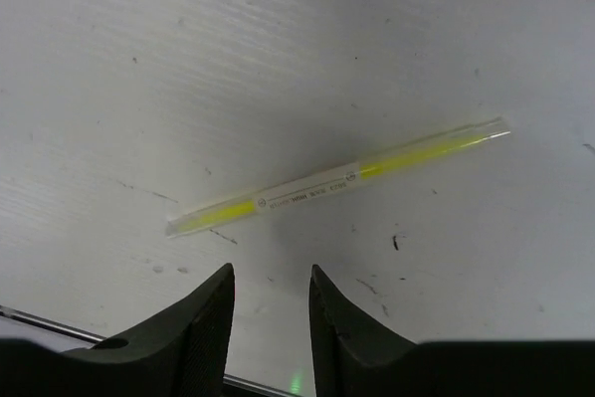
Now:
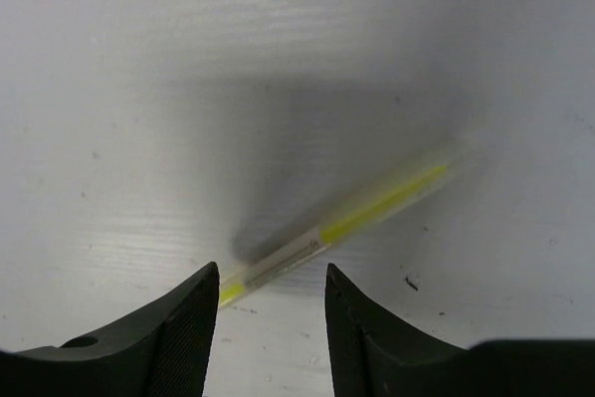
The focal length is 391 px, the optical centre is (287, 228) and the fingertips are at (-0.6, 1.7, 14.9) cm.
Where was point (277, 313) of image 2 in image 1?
[256, 249]
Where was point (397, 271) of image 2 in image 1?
[391, 227]
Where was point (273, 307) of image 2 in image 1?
[256, 241]
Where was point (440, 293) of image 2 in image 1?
[414, 257]
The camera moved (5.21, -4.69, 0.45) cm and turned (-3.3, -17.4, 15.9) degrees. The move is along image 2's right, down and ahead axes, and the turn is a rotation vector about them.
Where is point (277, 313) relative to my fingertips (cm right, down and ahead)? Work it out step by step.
Same point in image 1: (256, 249)
Lens distortion: small
Without the rotation = (256, 249) rotated by (3.3, 17.4, -15.9) degrees = (379, 218)
Parallax in x = 379 − 277 = 102 px
Pixels from centre = 379 − 287 = 92 px
Depth = (focal length × move right − pixels from centre × move ahead) ÷ parallax = (391 × 5.21 − 92 × 0.45) ÷ 102 = (2037.11 − 41.4) ÷ 102 = 1995.71 ÷ 102 = 19.6 cm
Right of the camera = (x − centre x) × depth ÷ focal length = (277 − 287) × 19.6 ÷ 391 = -0.5 cm
Down from the camera = (y − centre y) × depth ÷ focal length = (313 − 228) × 19.6 ÷ 391 = 4.3 cm
From the fingertips = (right, down, depth) − fingertips = (-0.5, 4.3, 19.6) − (-0.6, 1.7, 14.9) = (0.1, 2.6, 4.7) cm
Is that point where the fingertips would close? no
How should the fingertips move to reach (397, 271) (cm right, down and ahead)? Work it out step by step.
Same point in image 1: (391, 227)
Lens distortion: small
Without the rotation = (391, 227) rotated by (3.3, 17.4, -15.9) degrees = (525, 152)
Parallax in x = 525 − 397 = 128 px
Pixels from centre = 525 − 287 = 238 px
Depth = (focal length × move right − pixels from centre × move ahead) ÷ parallax = (391 × 5.21 − 238 × 0.45) ÷ 128 = (2037.11 − 107.1) ÷ 128 = 1930.01 ÷ 128 = 15.1 cm
Right of the camera = (x − centre x) × depth ÷ focal length = (397 − 287) × 15.1 ÷ 391 = 4.2 cm
Down from the camera = (y − centre y) × depth ÷ focal length = (271 − 228) × 15.1 ÷ 391 = 1.7 cm
From the fingertips = (right, down, depth) − fingertips = (4.2, 1.7, 15.1) − (-0.6, 1.7, 14.9) = (4.8, 0.0, 0.2) cm
Is that point where the fingertips would close? maybe
